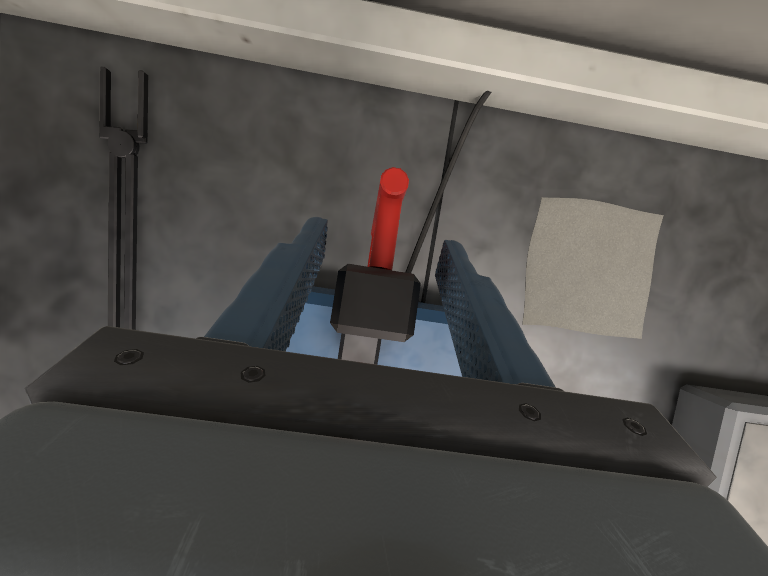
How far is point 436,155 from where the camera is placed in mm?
469

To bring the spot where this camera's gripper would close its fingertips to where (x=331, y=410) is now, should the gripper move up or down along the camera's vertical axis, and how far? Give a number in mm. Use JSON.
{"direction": "down", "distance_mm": 47}

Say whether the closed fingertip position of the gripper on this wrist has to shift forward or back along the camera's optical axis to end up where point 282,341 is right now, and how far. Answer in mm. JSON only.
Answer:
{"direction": "back", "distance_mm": 88}

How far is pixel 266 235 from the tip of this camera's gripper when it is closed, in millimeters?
306

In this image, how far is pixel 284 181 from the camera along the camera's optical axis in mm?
462

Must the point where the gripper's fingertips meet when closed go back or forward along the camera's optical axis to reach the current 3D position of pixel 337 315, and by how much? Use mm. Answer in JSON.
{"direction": "back", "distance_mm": 45}

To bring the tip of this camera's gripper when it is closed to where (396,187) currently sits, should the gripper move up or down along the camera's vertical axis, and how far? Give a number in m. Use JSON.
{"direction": "up", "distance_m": 0.024}

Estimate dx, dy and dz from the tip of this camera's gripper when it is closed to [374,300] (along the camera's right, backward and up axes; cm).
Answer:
(-0.4, 4.4, -2.9)

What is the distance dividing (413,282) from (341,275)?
34 mm

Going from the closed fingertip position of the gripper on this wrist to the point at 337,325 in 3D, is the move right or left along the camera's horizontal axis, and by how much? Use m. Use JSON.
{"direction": "left", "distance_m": 0.021}

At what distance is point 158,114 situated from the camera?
446 millimetres

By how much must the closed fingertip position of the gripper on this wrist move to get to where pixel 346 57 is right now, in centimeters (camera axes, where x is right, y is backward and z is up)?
(-4.3, -19.5, 24.0)

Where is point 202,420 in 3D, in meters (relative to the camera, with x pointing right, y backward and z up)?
(-0.031, -0.061, -0.023)

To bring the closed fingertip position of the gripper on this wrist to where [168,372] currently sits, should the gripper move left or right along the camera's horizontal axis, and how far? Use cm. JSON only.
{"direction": "left", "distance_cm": 4.1}

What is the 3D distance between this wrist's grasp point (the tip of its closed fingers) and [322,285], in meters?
0.28

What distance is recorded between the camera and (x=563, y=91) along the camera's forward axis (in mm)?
401

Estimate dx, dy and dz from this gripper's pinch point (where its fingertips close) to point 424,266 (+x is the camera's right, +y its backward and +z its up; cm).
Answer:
(5.6, -27.4, 0.6)

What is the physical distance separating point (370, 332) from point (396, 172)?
0.251ft

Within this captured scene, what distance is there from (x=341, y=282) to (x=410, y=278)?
0.03 metres

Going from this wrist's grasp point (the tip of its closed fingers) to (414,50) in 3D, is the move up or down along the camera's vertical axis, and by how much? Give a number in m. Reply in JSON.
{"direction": "up", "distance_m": 0.234}
